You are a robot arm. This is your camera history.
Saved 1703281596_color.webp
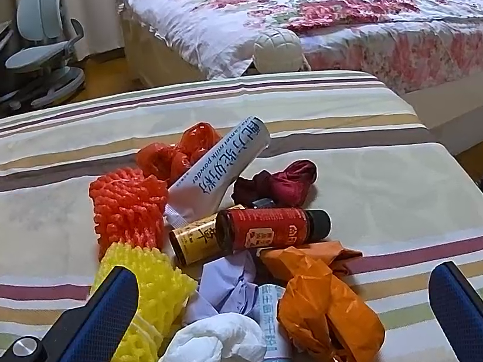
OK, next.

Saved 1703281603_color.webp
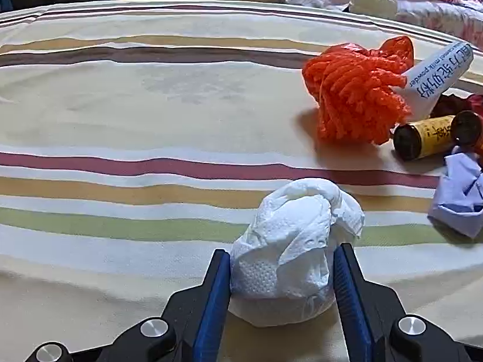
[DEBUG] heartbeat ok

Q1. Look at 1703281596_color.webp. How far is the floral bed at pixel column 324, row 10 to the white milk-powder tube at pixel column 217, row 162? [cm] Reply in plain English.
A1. Approximately 65.9 cm.

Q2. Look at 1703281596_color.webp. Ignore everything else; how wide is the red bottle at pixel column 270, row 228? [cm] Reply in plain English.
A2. About 2.2 cm, judging by the image.

